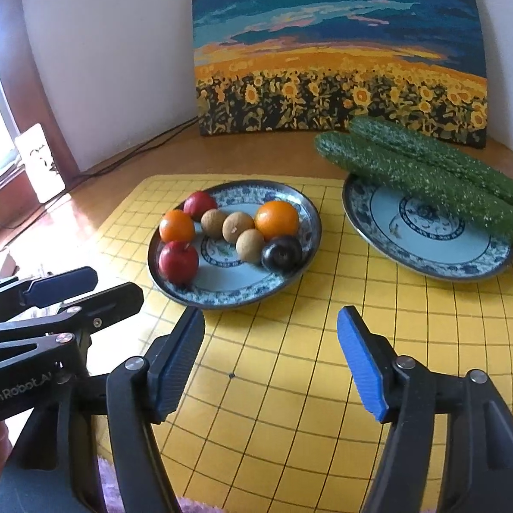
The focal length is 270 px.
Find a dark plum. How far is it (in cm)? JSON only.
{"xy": [282, 254], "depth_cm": 17.6}
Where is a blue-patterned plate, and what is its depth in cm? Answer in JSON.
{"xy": [306, 215], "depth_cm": 22.6}
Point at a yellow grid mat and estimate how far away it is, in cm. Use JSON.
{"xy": [420, 333], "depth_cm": 14.8}
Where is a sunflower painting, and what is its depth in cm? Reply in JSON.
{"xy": [336, 47], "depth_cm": 31.2}
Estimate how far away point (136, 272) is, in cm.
22.2
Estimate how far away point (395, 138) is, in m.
0.23
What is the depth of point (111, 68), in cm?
36.5
